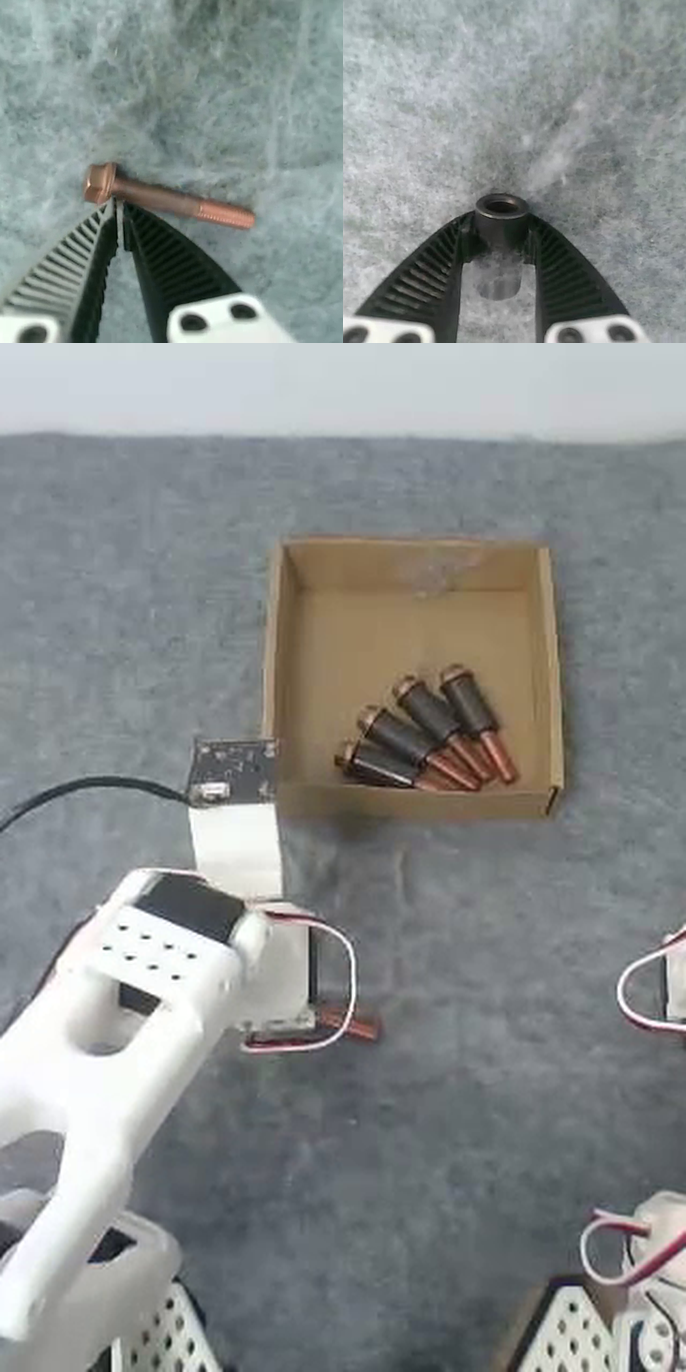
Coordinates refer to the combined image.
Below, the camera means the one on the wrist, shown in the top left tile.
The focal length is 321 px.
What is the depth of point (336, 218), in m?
0.139
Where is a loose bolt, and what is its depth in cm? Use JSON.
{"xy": [165, 200], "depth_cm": 13.2}
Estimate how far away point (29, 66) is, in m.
0.115
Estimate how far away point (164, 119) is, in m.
0.123
